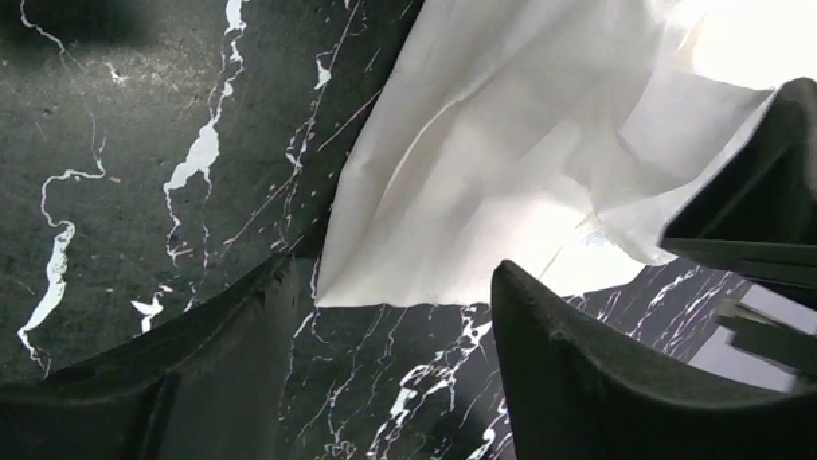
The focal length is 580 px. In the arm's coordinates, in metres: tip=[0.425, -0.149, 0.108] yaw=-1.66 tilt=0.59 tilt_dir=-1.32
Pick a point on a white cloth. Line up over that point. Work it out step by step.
White cloth: pixel (622, 18)
Where the gripper would land: (262, 110)
Gap right in the image ≈ 0.094 m
Gap up in the image ≈ 0.039 m
Image right, in the arm's axes = (cos(yaw), sin(yaw)) = (cos(-1.66), sin(-1.66)) = (-0.089, -0.996)
Image up, in the arm's axes = (-sin(yaw), cos(yaw)) = (0.996, -0.089)
Move = gap right * image right + gap up * image up = 0.094 * (-0.089, -0.996) + 0.039 * (0.996, -0.089) = (0.030, -0.097) m
Target = tip + move = (0.425, -0.149) + (0.030, -0.097) = (0.455, -0.246) m
Distance to move = sqrt(0.030^2 + (-0.097)^2) = 0.102 m
Lined up already (within 0.02 m)? 0.102 >= 0.02, so no
